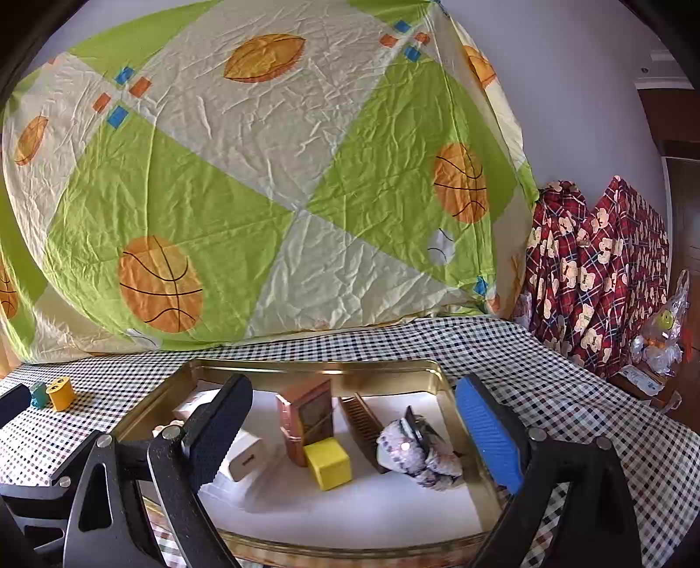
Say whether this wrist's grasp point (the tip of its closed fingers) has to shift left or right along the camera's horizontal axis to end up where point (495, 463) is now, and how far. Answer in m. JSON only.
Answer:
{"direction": "right", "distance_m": 0.048}

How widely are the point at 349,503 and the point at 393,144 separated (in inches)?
19.15

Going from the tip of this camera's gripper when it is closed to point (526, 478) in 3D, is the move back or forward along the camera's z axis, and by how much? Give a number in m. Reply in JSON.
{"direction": "back", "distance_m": 0.080}

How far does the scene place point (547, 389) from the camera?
0.819 feet

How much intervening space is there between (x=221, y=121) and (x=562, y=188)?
0.808 metres

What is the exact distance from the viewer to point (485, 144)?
1.505ft

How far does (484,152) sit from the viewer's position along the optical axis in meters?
0.461

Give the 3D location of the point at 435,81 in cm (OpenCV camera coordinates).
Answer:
(16.8, -44.5, 38.9)

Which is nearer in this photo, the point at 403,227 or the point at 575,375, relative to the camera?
the point at 575,375

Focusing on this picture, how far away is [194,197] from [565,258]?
2.554 feet

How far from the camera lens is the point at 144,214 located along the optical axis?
0.306 metres

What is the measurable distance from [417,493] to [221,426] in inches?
6.05

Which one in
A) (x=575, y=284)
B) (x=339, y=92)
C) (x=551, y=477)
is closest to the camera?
(x=551, y=477)

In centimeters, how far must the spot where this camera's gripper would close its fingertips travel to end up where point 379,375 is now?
15.3

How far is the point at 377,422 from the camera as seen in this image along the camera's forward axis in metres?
0.219

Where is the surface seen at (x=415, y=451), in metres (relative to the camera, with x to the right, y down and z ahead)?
(0.041, 0.100, 0.155)

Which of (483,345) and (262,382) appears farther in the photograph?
(483,345)

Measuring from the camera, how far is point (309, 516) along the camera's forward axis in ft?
0.464

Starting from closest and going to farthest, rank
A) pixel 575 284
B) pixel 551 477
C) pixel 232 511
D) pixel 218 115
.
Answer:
pixel 551 477, pixel 232 511, pixel 218 115, pixel 575 284

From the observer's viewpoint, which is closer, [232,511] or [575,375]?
[232,511]

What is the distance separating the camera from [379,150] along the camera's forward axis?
397mm

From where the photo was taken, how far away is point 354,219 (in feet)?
1.357

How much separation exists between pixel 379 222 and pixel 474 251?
0.202m

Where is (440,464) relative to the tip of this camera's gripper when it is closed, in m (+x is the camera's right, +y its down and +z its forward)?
(0.056, 0.071, 0.018)

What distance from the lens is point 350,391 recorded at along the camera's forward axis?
0.281 metres

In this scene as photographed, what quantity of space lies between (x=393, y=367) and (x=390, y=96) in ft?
1.471

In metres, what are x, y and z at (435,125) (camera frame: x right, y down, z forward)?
(0.157, -0.333, 0.413)
